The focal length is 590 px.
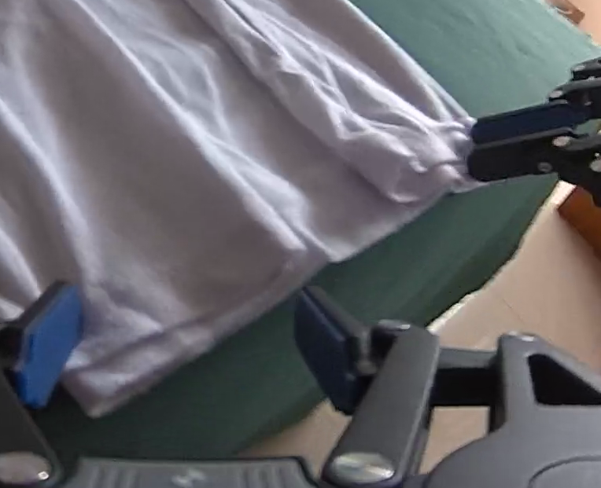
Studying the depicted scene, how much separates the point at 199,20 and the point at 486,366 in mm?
237

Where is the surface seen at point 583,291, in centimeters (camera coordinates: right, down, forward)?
(77.8, 15.2, 149.1)

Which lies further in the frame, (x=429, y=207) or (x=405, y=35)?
(x=405, y=35)

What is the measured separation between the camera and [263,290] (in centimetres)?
17.7

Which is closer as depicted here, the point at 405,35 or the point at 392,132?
the point at 392,132

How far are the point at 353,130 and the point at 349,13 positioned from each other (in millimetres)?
97

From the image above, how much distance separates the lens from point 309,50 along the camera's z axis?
0.28m

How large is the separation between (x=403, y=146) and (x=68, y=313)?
164 mm

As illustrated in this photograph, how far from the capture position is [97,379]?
14.3 cm

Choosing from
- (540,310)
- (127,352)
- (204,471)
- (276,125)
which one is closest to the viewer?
(204,471)

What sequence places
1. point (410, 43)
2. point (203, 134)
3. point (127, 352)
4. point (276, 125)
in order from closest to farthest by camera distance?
point (127, 352)
point (203, 134)
point (276, 125)
point (410, 43)

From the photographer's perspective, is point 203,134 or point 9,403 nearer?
point 9,403

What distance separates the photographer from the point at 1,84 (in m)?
0.20

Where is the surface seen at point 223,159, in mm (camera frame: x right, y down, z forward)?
(-26, -29, 199)

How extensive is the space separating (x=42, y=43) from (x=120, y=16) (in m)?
0.05

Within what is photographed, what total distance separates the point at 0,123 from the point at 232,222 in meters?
0.09

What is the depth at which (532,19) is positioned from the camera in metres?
0.47

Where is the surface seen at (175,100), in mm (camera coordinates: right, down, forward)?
(-46, -53, 212)

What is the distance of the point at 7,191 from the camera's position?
0.561ft

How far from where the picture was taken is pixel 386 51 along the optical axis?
0.961 feet

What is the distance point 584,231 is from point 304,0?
1.55m

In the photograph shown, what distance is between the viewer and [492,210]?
28.7 cm

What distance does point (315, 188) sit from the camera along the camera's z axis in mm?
228
